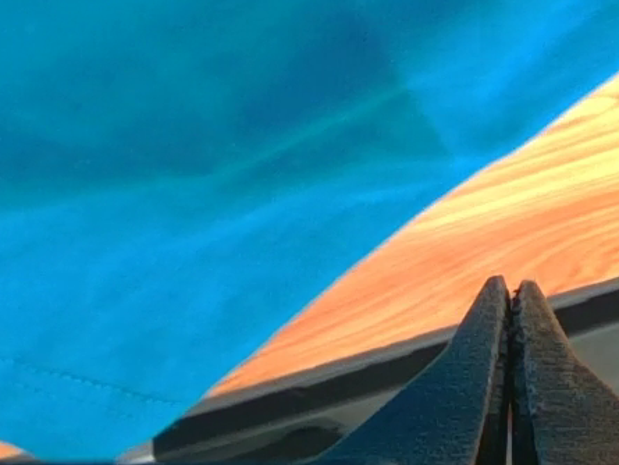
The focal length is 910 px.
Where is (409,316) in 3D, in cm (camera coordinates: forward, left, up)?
(23.3, -2.6, -2.1)

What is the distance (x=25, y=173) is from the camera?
158mm

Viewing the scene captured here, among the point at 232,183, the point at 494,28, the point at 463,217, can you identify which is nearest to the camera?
the point at 494,28

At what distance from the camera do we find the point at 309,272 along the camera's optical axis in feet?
0.654

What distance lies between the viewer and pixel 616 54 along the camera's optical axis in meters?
0.145

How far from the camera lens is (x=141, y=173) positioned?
162 mm

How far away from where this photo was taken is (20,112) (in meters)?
0.147

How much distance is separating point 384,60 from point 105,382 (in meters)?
0.123

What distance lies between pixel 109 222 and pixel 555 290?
114 mm

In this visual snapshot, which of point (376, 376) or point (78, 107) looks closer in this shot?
point (78, 107)

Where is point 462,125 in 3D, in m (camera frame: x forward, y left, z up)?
(0.157, -0.027, 0.019)

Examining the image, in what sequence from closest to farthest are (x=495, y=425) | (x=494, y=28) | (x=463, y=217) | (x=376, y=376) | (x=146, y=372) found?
(x=495, y=425)
(x=494, y=28)
(x=463, y=217)
(x=146, y=372)
(x=376, y=376)

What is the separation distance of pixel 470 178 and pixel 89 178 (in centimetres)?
6.9

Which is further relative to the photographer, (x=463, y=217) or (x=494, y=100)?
(x=463, y=217)

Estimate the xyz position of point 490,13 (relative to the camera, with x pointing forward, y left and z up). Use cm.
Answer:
(13.3, -2.7, 3.3)

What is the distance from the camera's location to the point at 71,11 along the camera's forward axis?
0.131 m

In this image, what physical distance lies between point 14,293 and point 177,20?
86 mm

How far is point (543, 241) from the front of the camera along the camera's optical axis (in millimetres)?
205

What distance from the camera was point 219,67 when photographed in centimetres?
14.2

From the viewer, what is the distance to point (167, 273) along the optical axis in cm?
19.4

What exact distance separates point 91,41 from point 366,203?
0.062 m

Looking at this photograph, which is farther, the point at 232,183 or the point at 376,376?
the point at 376,376

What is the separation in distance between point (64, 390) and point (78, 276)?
0.168 feet
